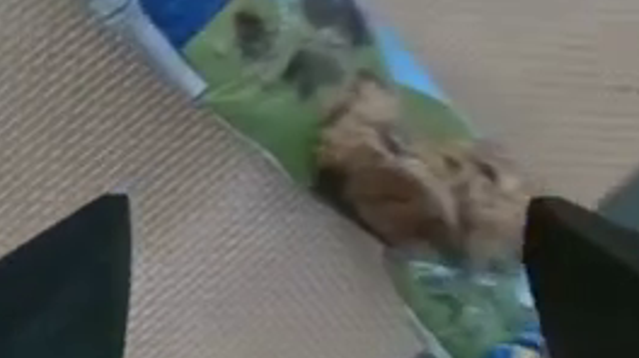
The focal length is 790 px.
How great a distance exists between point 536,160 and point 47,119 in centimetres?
9.7

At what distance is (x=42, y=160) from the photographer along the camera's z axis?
0.136 m

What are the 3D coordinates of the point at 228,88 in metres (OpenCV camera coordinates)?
(-0.015, -0.015, 0.123)

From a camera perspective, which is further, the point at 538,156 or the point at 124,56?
the point at 538,156

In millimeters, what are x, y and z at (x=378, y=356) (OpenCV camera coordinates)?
(12, 36, 165)

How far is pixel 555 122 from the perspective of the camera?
163 millimetres

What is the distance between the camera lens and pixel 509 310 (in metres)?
0.139

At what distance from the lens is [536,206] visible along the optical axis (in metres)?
0.107

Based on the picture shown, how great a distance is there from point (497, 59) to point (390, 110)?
4.0 cm

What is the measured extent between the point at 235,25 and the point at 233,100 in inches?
0.49

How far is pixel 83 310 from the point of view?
0.086 m

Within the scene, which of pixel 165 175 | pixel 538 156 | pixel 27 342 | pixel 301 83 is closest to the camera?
pixel 27 342

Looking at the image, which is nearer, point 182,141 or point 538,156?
point 182,141

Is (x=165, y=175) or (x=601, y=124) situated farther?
(x=601, y=124)

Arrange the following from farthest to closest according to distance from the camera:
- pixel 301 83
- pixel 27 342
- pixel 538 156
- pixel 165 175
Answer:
pixel 538 156
pixel 165 175
pixel 301 83
pixel 27 342

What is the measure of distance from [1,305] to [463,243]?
80 millimetres

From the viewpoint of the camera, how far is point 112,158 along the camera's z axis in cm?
13.9

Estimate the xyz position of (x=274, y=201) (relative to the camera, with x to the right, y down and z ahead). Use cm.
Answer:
(-0.9, 0.4, 15.0)

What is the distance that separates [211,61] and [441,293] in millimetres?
56

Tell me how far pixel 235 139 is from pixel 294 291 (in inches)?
1.30

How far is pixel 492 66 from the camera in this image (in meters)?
0.157

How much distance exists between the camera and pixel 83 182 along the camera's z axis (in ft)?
0.456

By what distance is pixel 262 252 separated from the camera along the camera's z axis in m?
0.152
